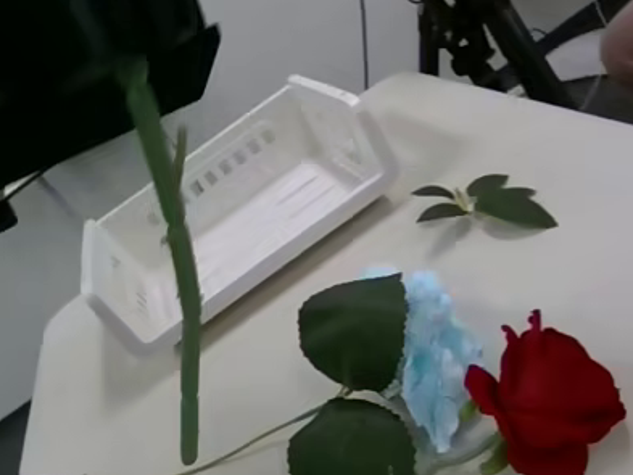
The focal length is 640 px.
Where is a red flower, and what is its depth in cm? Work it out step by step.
Position in the image: (550, 400)
Endpoints: (500, 452), (584, 350)
Span in pixels = √((584 - 500)² + (452 - 350)²) = 132 px
True span ≈ 7.7 cm
Distance = focal length × true span / span in pixels = 640 × 7.7 / 132 = 37.3 cm
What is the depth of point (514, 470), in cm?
36.4
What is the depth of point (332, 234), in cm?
74.2
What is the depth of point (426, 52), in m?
1.149
